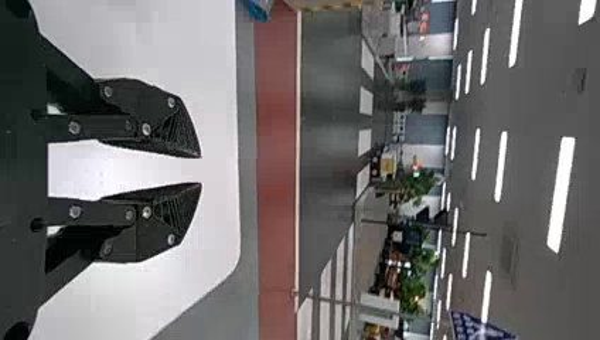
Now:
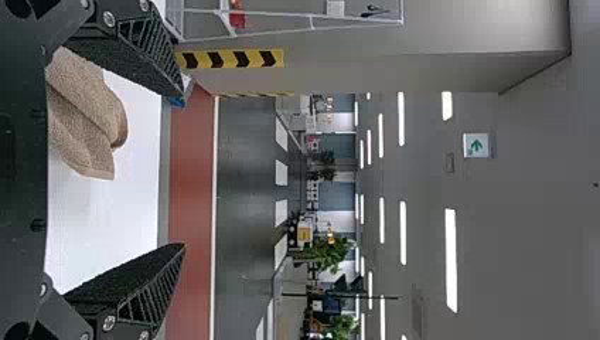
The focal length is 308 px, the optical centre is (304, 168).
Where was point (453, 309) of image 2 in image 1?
[554, 250]
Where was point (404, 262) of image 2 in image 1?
[497, 200]
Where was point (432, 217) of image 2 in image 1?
[544, 148]
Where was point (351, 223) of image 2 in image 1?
[439, 158]
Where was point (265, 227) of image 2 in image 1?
[348, 155]
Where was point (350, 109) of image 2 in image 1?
[448, 29]
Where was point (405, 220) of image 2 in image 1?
[505, 153]
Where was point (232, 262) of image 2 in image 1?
[315, 188]
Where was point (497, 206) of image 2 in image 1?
out of view
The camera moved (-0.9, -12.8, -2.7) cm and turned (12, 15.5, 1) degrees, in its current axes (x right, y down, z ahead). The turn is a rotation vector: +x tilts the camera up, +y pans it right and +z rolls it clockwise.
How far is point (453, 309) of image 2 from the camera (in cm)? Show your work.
Match in image 1: (554, 250)
Lens distortion: small
Corrected for the turn = (554, 250) rotated by (-12, -15.5, -1) degrees = (452, 301)
Shift in y = 301 - 309 = -8 px, too small to triangulate
Estimated depth ~ 378.9 cm
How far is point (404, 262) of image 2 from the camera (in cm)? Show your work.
Match in image 1: (497, 200)
Lens distortion: small
Corrected for the turn = (497, 200) rotated by (-12, -15.5, -1) degrees = (402, 257)
Shift in y = 257 - 262 = -5 px, too small to triangulate
Estimated depth ~ 619.9 cm
